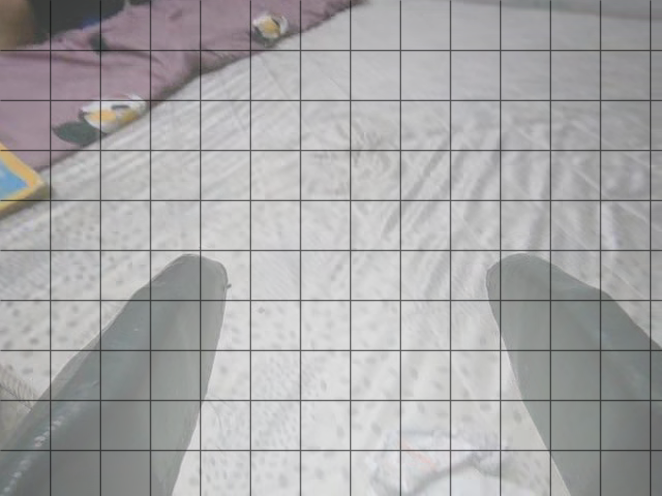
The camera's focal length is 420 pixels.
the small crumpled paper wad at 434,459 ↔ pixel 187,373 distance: 21.0 centimeters
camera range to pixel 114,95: 68.7 centimeters
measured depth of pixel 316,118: 65.9 centimeters
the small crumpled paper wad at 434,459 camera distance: 24.1 centimeters
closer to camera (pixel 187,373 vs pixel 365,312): pixel 187,373
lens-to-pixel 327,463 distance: 27.3 centimeters
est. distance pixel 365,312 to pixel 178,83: 60.2 centimeters
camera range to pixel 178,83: 75.2 centimeters
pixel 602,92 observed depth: 71.7 centimeters
